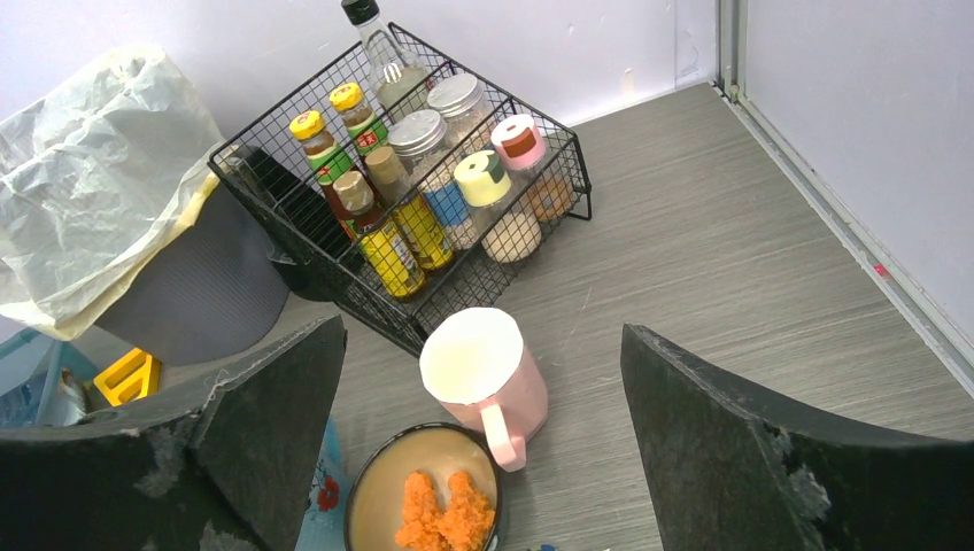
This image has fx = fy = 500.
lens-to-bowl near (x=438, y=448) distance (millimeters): 406
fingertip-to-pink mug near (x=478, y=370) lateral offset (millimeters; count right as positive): -6
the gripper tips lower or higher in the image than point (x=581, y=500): higher
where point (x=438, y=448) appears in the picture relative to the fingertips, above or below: below
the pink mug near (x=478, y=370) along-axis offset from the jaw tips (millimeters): 95
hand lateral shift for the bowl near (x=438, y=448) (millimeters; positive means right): -39
